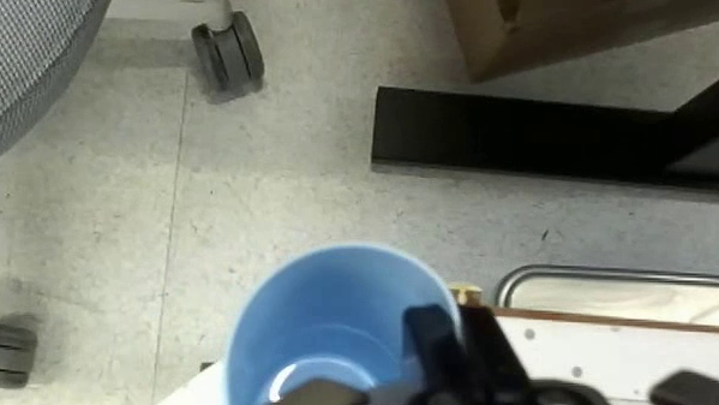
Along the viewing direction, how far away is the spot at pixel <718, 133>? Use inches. 29.1 inches from the camera.
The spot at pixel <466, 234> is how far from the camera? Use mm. Depth: 834 millimetres.
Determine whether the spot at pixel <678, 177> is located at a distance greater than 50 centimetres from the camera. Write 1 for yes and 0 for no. 1
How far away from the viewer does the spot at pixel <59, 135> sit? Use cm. Around 82.5 centimetres.
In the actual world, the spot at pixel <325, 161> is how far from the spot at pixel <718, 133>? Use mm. Just about 339 millimetres.
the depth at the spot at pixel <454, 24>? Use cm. Close to 87.8 centimetres.
